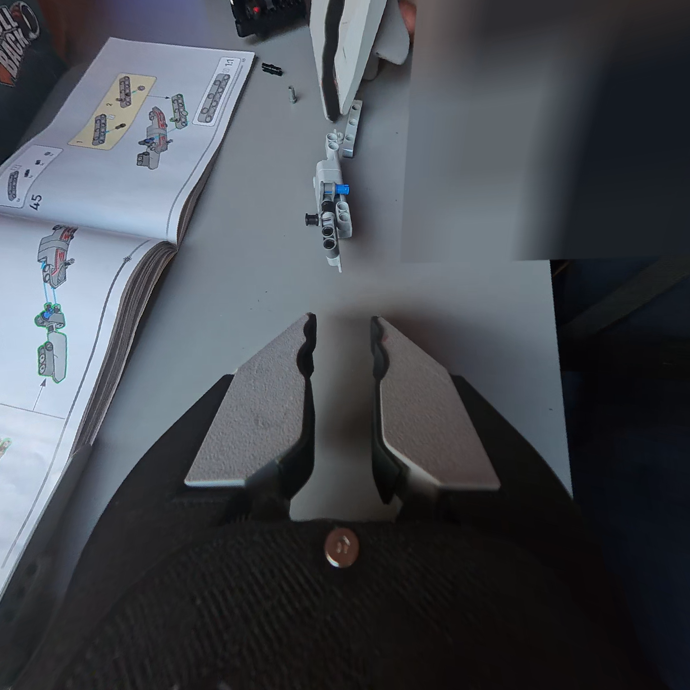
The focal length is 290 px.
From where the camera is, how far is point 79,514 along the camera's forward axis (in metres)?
0.134

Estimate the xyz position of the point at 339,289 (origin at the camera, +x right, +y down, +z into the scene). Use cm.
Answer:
(-0.3, -3.4, 17.7)

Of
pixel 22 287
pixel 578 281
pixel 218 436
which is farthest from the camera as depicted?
pixel 578 281

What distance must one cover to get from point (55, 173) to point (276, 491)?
25.6 cm

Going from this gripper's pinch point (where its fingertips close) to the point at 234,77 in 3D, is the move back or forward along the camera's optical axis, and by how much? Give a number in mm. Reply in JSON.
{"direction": "forward", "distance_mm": 81}

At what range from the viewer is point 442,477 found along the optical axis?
6.5cm

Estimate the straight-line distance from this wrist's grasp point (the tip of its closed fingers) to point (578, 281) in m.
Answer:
0.150

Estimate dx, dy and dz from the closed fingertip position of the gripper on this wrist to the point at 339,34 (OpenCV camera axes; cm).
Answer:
(-0.3, -18.6, 3.5)

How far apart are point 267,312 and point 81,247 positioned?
0.334 ft

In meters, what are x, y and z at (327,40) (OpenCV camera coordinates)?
(-0.012, -0.209, 0.199)

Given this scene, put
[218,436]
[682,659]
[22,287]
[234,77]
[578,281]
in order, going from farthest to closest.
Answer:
[234,77] > [578,281] > [22,287] > [682,659] > [218,436]

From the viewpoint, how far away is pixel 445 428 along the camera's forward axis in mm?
76

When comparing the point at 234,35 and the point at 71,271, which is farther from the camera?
the point at 234,35

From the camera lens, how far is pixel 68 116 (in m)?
0.215

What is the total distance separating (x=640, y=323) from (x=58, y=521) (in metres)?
0.301

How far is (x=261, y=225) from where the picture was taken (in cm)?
19.0

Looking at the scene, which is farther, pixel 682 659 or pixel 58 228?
pixel 58 228

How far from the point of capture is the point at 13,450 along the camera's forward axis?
5.35 inches

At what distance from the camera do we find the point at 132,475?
0.065 meters

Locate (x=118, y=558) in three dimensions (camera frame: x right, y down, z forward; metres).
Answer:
(-0.040, 0.038, 0.052)

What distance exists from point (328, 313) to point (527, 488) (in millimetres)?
129

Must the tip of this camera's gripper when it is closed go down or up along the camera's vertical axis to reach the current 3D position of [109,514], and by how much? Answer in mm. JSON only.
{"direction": "down", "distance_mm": 49}

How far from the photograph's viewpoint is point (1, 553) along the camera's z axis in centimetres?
12.4

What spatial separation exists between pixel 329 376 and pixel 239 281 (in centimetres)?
8.0

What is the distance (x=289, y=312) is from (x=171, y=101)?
0.203 metres

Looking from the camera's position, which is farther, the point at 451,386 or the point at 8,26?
the point at 8,26

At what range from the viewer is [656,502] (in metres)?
0.129
